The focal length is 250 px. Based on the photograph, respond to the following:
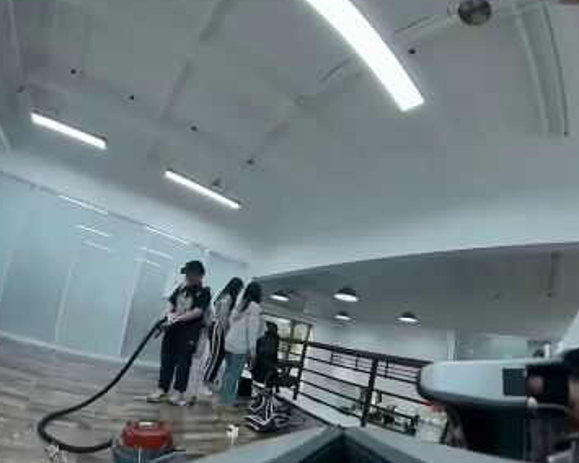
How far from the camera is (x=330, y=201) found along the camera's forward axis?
4361 millimetres

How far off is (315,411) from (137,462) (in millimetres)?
2727

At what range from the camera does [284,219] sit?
543.9cm

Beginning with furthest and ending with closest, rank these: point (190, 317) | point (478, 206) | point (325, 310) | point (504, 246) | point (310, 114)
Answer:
point (325, 310) → point (310, 114) → point (190, 317) → point (478, 206) → point (504, 246)

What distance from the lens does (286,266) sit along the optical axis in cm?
465.1

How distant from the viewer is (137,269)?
4289 mm

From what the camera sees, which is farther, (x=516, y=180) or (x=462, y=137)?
(x=462, y=137)

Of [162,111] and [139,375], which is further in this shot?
[162,111]

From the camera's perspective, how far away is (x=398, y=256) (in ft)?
9.123

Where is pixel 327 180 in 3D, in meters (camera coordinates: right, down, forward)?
(0.657, -0.946, 4.562)

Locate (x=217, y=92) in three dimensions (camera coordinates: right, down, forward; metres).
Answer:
(-1.028, -1.962, 3.468)

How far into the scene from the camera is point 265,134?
3.940 m

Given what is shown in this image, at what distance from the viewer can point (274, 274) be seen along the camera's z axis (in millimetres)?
4916

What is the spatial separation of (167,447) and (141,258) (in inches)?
161.79

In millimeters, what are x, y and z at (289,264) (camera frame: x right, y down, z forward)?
(-9, 608, 4585)

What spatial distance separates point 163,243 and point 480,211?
198.44 inches

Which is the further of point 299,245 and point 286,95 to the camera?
point 299,245

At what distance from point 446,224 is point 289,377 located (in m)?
2.766

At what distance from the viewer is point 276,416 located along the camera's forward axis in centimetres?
201.3

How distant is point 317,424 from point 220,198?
360.7 centimetres

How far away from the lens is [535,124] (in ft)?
6.550

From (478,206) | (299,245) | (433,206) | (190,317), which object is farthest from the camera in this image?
(299,245)

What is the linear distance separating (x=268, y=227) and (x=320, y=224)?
1885mm
